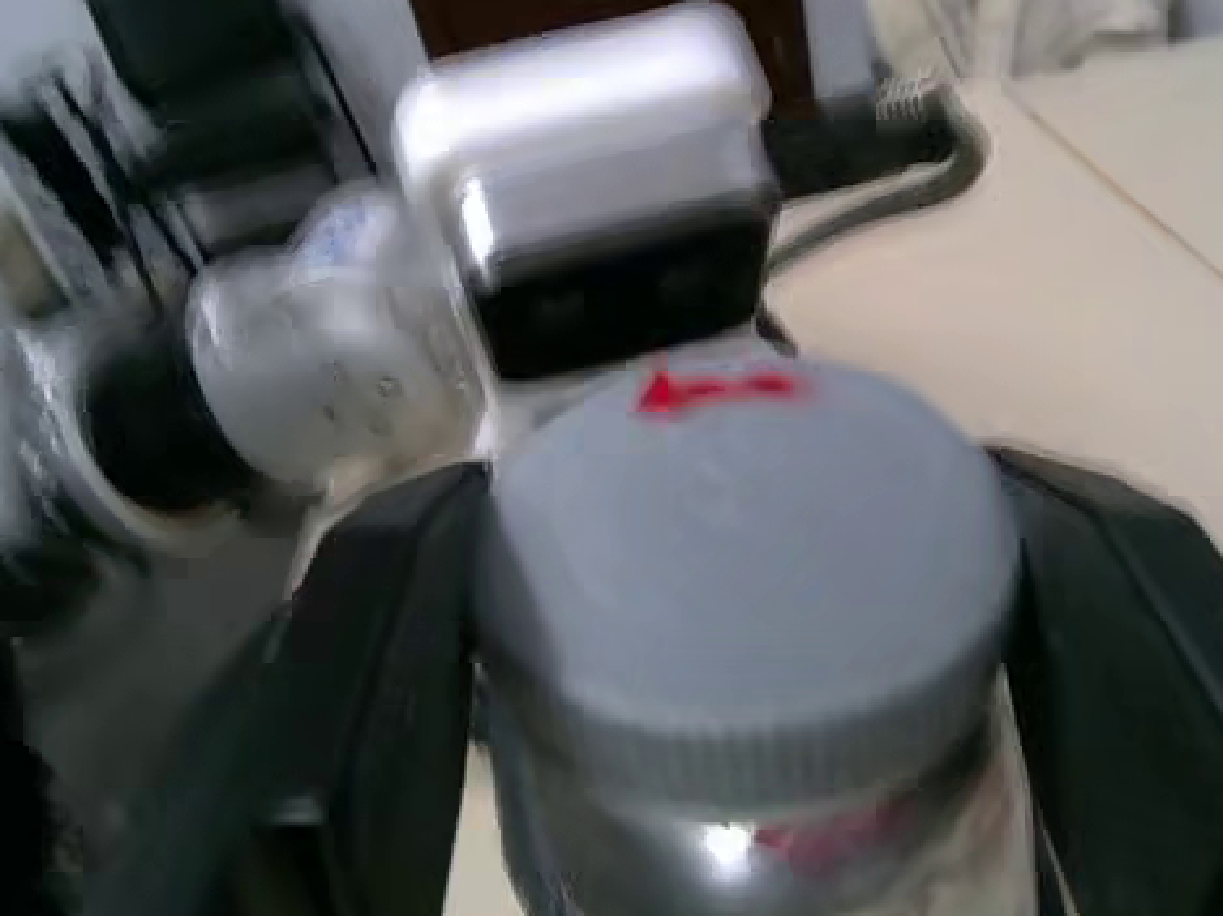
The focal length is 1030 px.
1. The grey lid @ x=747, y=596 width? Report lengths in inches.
1.8 inches
